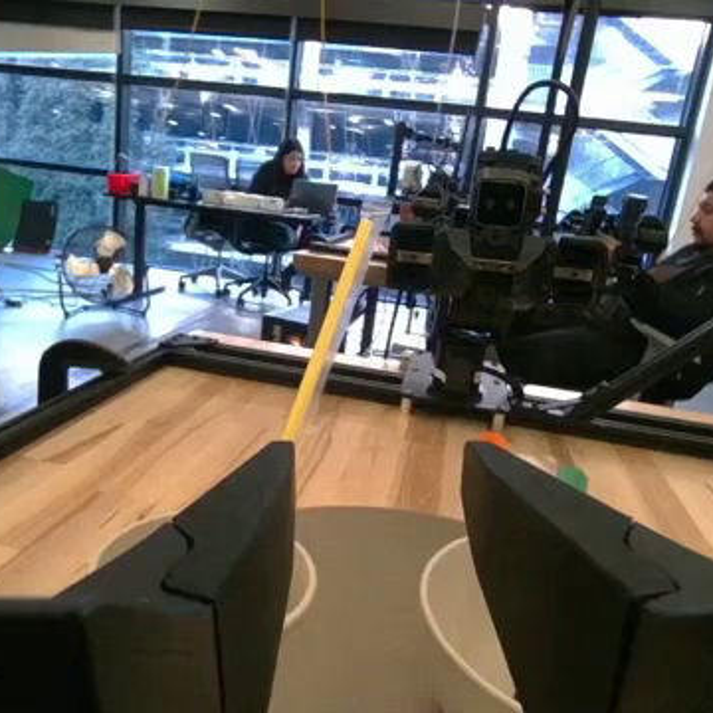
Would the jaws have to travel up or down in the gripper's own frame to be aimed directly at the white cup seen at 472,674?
down
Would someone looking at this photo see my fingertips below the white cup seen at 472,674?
no
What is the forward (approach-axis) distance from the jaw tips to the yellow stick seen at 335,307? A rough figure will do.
around 21 cm
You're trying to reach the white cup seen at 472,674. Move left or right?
right
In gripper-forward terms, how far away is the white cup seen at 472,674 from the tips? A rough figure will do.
around 10 cm
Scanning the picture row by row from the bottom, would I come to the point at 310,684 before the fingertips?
yes
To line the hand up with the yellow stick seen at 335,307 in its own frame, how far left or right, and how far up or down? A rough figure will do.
left: 1 cm, then down: 3 cm
